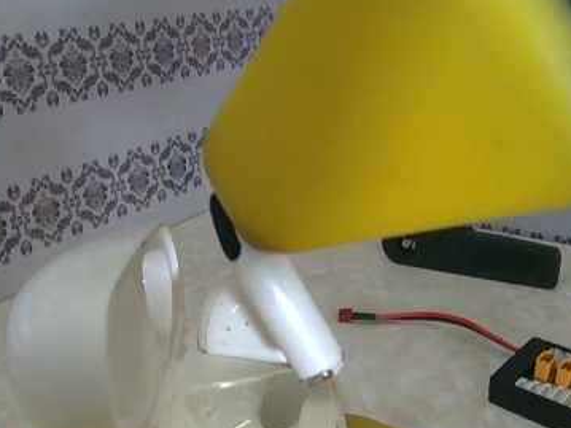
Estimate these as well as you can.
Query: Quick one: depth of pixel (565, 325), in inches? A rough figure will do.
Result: 20 inches
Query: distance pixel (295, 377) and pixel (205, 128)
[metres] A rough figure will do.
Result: 0.71 metres
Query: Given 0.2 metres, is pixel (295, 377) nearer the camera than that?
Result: Yep
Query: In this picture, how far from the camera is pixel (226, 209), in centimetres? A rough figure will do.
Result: 7 centimetres
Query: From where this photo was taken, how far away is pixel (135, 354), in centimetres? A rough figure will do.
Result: 7 centimetres
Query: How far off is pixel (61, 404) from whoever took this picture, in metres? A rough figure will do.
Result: 0.06 metres
